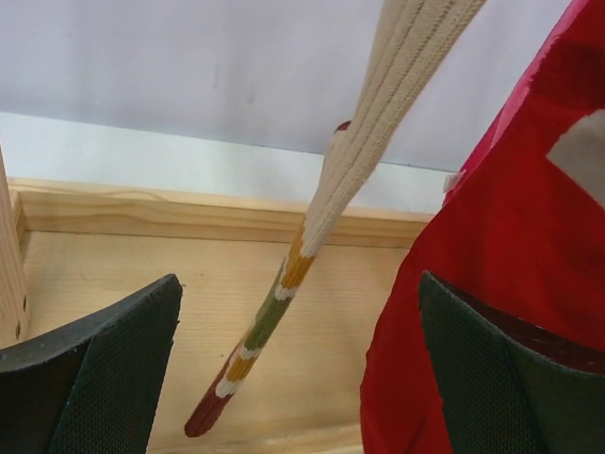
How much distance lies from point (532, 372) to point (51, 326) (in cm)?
32.2

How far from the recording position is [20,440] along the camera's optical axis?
0.215 feet

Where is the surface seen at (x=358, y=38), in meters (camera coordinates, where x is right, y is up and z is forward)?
(0.070, 0.237, 0.525)

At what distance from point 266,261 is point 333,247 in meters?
0.086

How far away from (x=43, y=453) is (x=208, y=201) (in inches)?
12.60

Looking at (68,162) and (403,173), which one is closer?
(68,162)

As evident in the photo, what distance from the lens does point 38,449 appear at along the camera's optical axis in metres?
0.070

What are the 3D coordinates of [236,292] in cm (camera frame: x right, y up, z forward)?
(-6.0, -5.9, 37.8)

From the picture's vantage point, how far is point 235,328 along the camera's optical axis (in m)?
0.351

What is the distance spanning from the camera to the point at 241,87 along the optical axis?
0.530m

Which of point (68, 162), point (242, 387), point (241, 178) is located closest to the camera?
point (242, 387)

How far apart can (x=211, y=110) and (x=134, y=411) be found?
0.481 m

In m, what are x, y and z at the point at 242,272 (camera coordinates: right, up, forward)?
(-0.057, -0.043, 0.397)

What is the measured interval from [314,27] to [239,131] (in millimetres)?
165

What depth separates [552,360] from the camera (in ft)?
0.241

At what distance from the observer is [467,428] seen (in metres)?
0.104

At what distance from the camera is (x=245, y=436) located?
0.292 meters

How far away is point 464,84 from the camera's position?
61.5 cm

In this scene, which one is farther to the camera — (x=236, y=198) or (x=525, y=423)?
(x=236, y=198)

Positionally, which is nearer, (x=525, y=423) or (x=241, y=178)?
(x=525, y=423)

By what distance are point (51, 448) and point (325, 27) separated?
0.520m

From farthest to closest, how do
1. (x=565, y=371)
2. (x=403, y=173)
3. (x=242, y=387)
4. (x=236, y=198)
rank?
1. (x=403, y=173)
2. (x=236, y=198)
3. (x=242, y=387)
4. (x=565, y=371)

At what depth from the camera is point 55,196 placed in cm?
33.3
